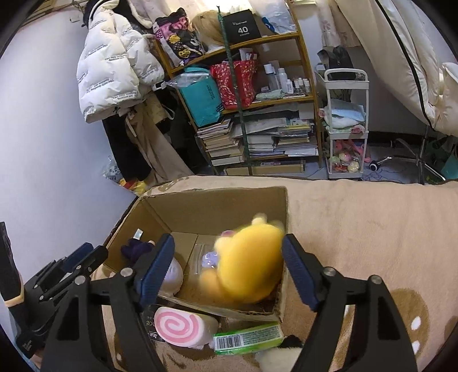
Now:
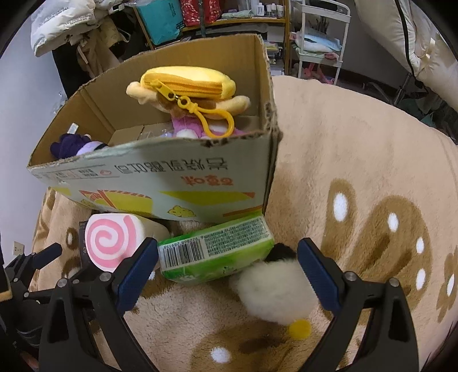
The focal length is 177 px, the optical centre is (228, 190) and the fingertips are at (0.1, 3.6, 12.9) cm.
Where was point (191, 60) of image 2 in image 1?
[236, 202]
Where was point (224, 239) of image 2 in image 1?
[254, 336]
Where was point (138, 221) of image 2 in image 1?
[201, 319]
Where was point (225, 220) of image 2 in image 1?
[256, 323]
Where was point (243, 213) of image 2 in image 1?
[267, 322]
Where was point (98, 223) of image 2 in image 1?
[167, 313]
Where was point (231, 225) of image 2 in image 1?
[259, 328]
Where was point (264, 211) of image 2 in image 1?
[281, 320]
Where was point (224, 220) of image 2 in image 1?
[255, 323]
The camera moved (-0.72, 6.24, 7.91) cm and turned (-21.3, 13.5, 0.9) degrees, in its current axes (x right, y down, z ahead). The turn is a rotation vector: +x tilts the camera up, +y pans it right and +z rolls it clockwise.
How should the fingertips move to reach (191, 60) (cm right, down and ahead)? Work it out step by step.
Same point in image 1: (236, 202)
Lens distortion: too large to triangulate
Estimated depth ≈ 14.3 cm
Right of the camera ≈ -3.8 cm
Down from the camera ≈ -13.2 cm
Offset = (right, down, depth) − fingertips = (-3.8, -13.2, 14.3) − (0.1, 3.6, 12.9) = (-3.9, -16.8, 1.4) cm
Between the fingers? no
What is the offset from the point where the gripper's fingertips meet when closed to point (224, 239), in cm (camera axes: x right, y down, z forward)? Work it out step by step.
Same point in image 1: (254, 336)
Lens distortion: too large to triangulate
Estimated depth ≈ 10.8 cm
Right of the camera = (x − centre x) × depth ÷ focal length = (224 − 228) × 10.8 ÷ 177 = -0.2 cm
Down from the camera = (y − centre y) × depth ÷ focal length = (239 − 190) × 10.8 ÷ 177 = 3.0 cm
Offset = (right, down, depth) − fingertips = (-0.2, 3.0, 10.8) − (0.1, 3.6, 12.9) = (-0.3, -0.6, -2.1) cm
Between the fingers? maybe
